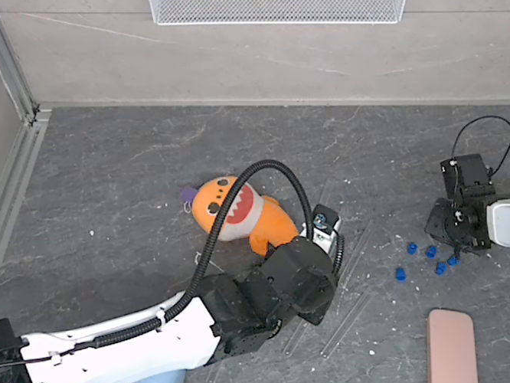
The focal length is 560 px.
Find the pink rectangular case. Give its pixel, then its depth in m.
(452, 373), 0.840 m
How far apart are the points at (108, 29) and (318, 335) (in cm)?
70.5
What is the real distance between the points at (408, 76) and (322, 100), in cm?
19.5
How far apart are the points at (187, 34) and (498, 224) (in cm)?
69.7
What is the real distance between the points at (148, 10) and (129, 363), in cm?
62.8
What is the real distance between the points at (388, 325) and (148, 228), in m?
0.459
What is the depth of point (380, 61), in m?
1.185
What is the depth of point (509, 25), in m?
1.114
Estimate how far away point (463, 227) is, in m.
0.779
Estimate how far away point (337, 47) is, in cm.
116.0
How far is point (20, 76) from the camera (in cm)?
119.0
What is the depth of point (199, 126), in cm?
119.8
